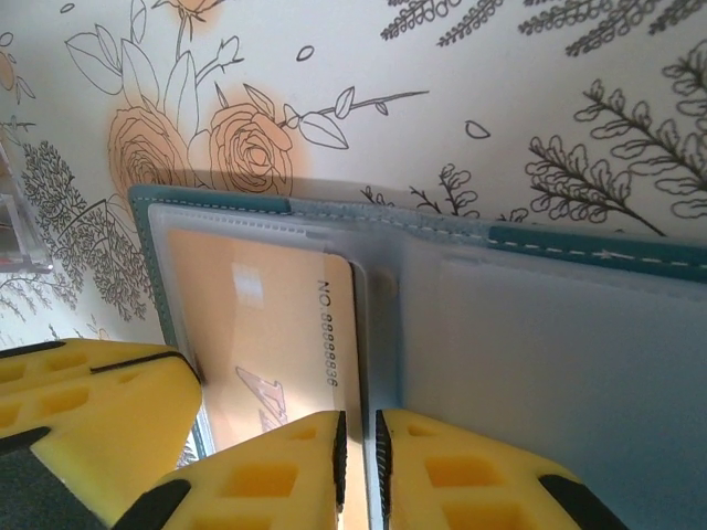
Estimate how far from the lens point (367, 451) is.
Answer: ~9.5 centimeters
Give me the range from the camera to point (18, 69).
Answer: ~14.0 centimeters
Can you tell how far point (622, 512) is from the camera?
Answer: ~6.9 centimeters
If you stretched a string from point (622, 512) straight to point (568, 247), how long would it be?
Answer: ~4.5 centimeters
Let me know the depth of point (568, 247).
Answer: ~6.4 centimeters
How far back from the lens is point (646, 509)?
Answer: ~6.6 centimeters
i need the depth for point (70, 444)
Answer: ~8.4 centimeters
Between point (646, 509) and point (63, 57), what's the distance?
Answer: ~17.3 centimeters
